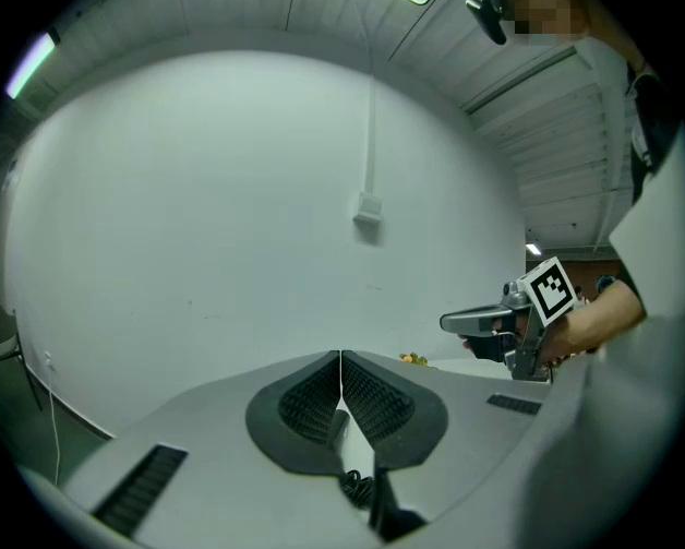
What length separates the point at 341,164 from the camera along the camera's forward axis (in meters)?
0.505

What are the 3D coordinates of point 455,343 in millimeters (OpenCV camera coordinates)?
(595, 364, 735)

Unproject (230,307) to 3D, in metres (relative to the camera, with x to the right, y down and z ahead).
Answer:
(-0.316, 0.093, 0.409)

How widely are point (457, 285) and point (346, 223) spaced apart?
2.062 ft

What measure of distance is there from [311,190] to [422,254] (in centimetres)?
48.3

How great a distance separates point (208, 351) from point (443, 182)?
3.812 ft

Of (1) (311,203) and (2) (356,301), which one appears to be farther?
(2) (356,301)

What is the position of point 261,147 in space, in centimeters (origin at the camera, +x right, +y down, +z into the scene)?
(-25.7, -40.2, 41.4)

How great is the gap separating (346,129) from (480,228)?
2.956 ft

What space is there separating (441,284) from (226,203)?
85.8 cm

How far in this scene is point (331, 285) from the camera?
0.505m

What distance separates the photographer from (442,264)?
2.200ft

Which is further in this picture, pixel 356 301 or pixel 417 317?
pixel 417 317

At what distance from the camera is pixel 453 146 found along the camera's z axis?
723 mm

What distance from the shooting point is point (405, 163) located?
0.594 meters

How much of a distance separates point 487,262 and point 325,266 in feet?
3.287

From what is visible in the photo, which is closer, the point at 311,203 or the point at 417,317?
the point at 311,203

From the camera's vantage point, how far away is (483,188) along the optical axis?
2.725 feet

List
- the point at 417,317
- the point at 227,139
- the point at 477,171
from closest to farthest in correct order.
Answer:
the point at 227,139
the point at 417,317
the point at 477,171

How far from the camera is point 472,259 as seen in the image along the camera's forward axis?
0.763 metres

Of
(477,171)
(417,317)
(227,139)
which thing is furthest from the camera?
(477,171)

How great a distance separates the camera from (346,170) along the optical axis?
20.11 inches

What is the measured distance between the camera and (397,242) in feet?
1.914
